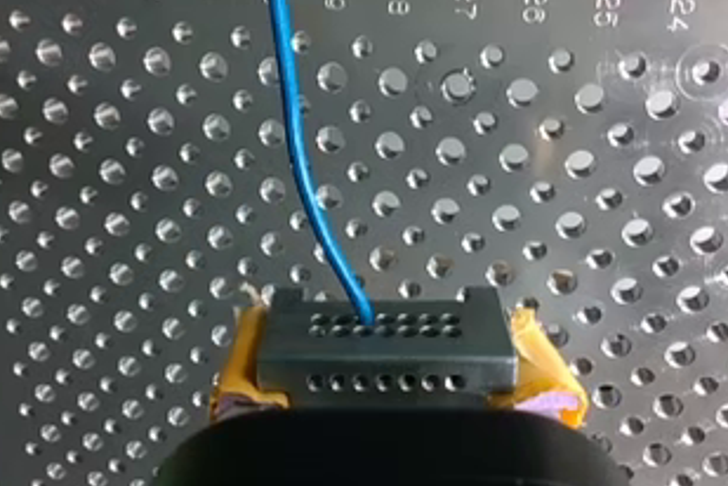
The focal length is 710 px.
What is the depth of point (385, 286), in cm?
24.7
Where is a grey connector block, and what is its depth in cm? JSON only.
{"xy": [429, 359], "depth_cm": 10.8}
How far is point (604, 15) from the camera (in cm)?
20.3
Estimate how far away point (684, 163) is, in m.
0.213
